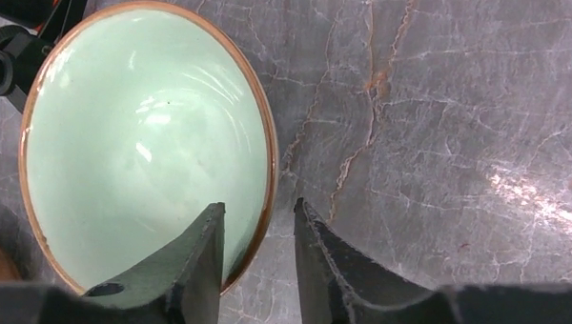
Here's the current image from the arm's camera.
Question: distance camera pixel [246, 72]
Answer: From the viewpoint of this photo, pixel [246, 72] is 0.133 m away.

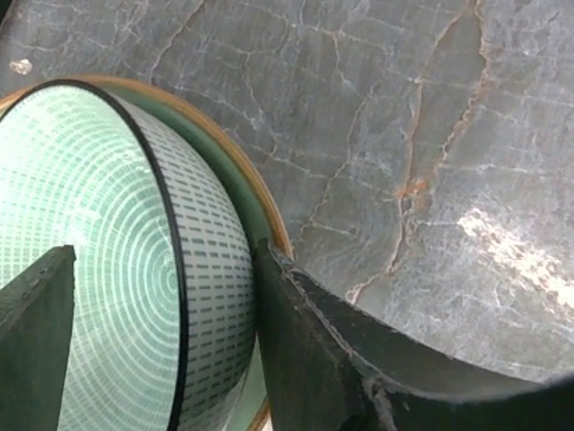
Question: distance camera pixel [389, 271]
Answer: From the viewpoint of this photo, pixel [389, 271] is 0.208 m away.

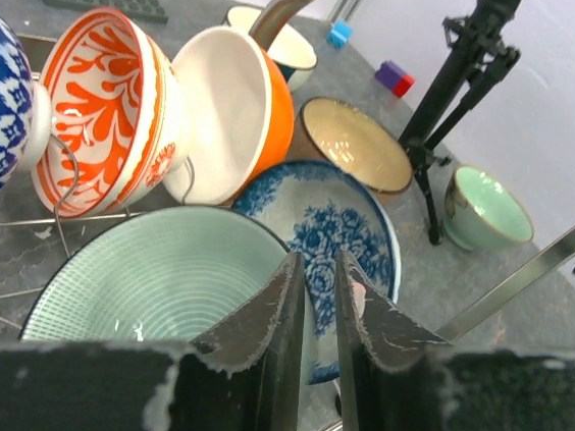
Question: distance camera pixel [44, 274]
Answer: From the viewpoint of this photo, pixel [44, 274] is 0.273 m away.

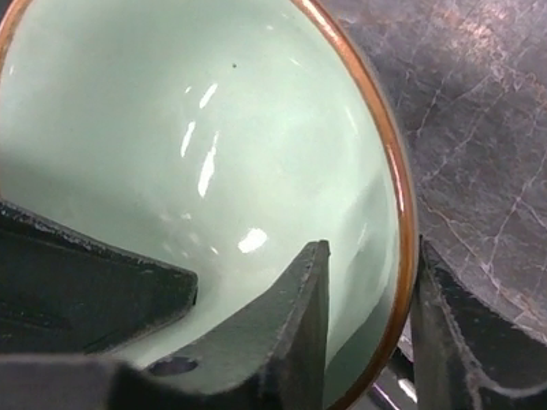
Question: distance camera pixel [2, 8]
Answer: From the viewpoint of this photo, pixel [2, 8] is 0.285 m away.

